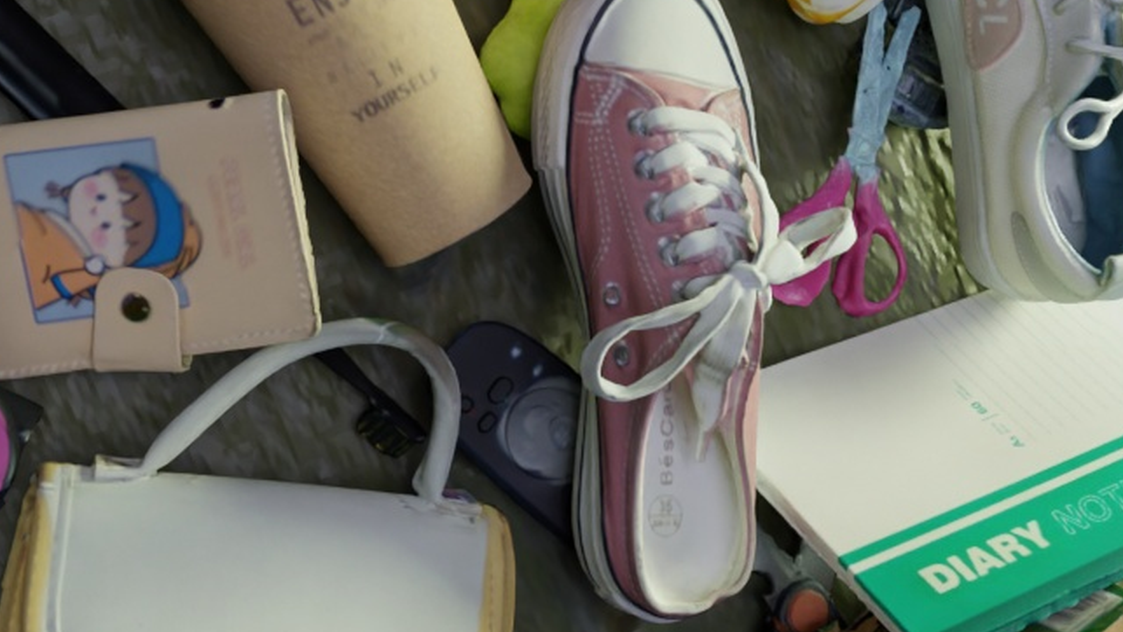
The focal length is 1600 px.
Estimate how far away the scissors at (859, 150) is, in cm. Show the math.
Opposite edges: (883, 5), (841, 309)
Physical size across the view ≈ 12.7 cm
Apparent size = √((883 - 841)² + (309 - 5)²) = 307 px
Depth = focal length × physical size / apparent size = 1600 × 12.7 / 307 = 66.2 cm
